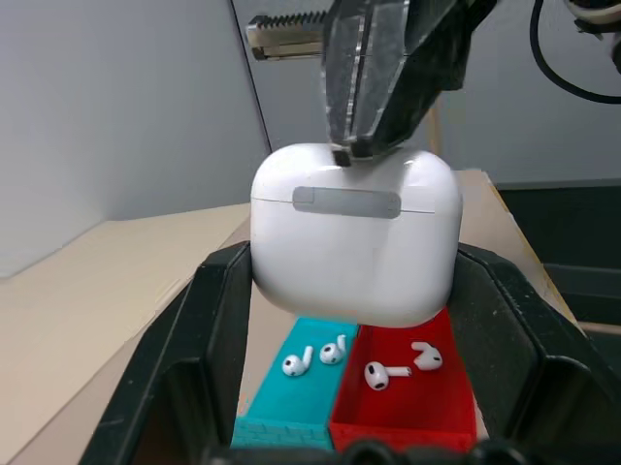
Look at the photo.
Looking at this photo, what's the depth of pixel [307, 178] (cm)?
Approximately 8.9 centimeters.

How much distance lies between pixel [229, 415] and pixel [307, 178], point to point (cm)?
Approximately 5.2 centimeters.

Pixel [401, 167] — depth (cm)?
Approximately 8.3 centimeters.

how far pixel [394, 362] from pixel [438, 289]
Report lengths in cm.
Approximately 20.2 centimeters.

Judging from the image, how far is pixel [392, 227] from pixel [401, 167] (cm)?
Approximately 1.3 centimeters.

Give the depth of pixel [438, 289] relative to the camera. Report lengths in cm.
Approximately 8.6 centimeters.

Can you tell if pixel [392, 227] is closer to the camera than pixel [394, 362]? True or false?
True.

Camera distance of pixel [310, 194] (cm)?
Approximately 8.9 centimeters.

